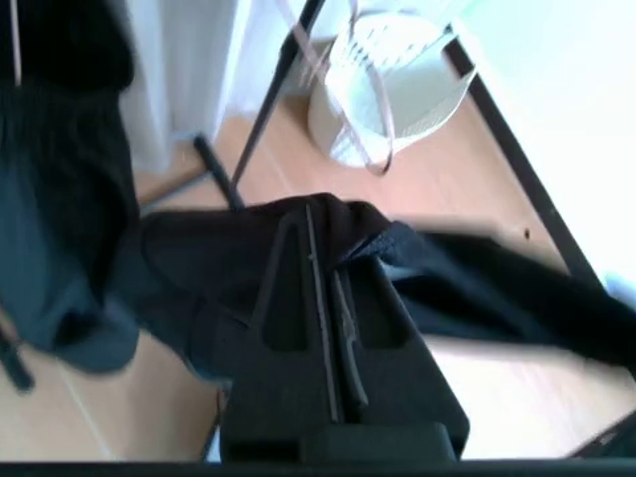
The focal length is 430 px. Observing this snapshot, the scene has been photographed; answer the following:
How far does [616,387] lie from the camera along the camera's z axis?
1648 mm

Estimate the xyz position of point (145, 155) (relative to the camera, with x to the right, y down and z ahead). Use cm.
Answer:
(-48.5, -23.2, 117.3)

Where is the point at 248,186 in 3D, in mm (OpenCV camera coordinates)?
(-228, -170, 1385)

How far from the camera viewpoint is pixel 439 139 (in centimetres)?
163.6

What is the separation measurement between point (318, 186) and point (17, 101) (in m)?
1.22

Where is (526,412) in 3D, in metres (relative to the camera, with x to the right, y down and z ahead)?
(0.709, 0.597, 1.522)

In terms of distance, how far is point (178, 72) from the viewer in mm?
973

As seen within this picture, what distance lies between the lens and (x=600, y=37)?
1251 mm

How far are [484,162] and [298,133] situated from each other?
72.4 centimetres

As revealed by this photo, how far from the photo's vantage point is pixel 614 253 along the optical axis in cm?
154.0

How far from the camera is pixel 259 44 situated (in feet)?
3.45

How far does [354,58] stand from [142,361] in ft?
3.77

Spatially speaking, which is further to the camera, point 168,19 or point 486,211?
point 486,211

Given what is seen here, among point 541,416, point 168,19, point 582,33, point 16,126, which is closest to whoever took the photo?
point 16,126

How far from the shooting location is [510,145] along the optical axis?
1669 mm

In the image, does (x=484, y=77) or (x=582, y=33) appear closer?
(x=582, y=33)

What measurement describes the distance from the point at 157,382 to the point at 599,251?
60.63 inches

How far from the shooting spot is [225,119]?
4.614ft

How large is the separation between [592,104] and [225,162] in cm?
113.3

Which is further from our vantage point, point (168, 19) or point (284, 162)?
point (284, 162)

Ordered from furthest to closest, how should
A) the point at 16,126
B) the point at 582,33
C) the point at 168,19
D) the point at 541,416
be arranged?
1. the point at 541,416
2. the point at 582,33
3. the point at 168,19
4. the point at 16,126

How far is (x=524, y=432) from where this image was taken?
150.3 centimetres

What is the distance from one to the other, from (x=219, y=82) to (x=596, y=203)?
1291 millimetres
